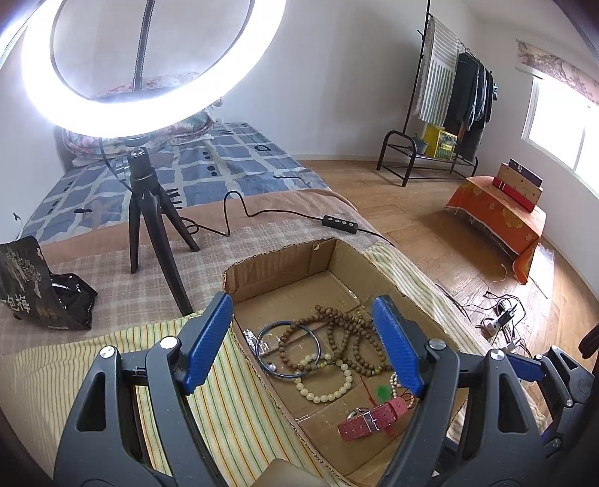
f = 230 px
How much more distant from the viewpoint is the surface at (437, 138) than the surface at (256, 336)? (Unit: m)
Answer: 1.38
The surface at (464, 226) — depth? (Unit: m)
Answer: 1.28
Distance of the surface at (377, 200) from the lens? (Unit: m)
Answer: 1.36
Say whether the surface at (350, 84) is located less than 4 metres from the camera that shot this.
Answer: yes
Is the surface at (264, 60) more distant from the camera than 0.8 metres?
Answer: yes
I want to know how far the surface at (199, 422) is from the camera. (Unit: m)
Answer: 0.15
